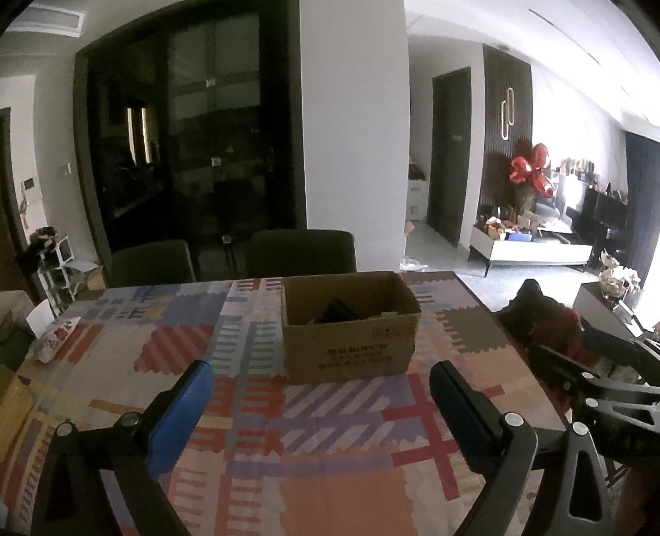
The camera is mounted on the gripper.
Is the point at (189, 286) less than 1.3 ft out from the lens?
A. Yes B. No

B. No

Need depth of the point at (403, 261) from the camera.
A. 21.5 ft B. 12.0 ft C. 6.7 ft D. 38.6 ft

C. 6.7 ft

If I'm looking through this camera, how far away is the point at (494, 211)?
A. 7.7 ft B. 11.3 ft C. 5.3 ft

A. 7.7 ft

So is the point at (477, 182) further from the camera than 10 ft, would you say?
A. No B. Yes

A. No

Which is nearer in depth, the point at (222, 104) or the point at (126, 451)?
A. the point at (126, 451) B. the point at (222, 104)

A. the point at (126, 451)

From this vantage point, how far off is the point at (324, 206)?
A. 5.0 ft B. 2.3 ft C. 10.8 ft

A. 5.0 ft

